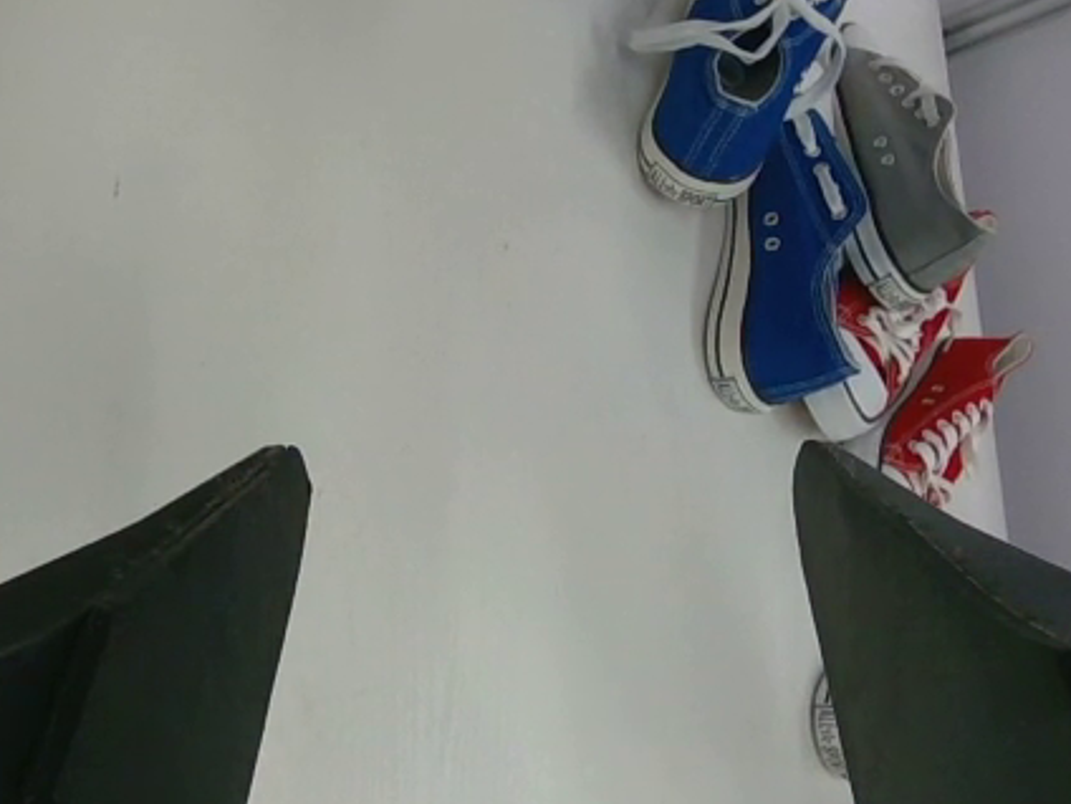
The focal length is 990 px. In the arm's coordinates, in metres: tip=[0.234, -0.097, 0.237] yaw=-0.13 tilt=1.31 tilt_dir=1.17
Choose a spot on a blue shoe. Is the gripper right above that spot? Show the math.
Blue shoe: pixel (756, 44)
Spot straight below the gripper: (44, 575)
Offset right in the picture ≈ 0.292 m
Offset up in the picture ≈ 0.293 m
Picture right, in the arm's axes = (cos(yaw), sin(yaw)) = (cos(-0.13), sin(-0.13)) = (0.992, -0.130)
Picture up, in the arm's axes = (-sin(yaw), cos(yaw)) = (0.130, 0.992)
Move = offset right × picture right + offset up × picture up = 0.292 × (0.992, -0.130) + 0.293 × (0.130, 0.992) = (0.328, 0.253) m
Target = tip + move = (0.234, -0.097) + (0.328, 0.253) = (0.562, 0.156) m
Distance to move = √(0.328² + 0.253²) = 0.414 m
Lined up (within 0.02 m)? 0.414 ≥ 0.02, so no
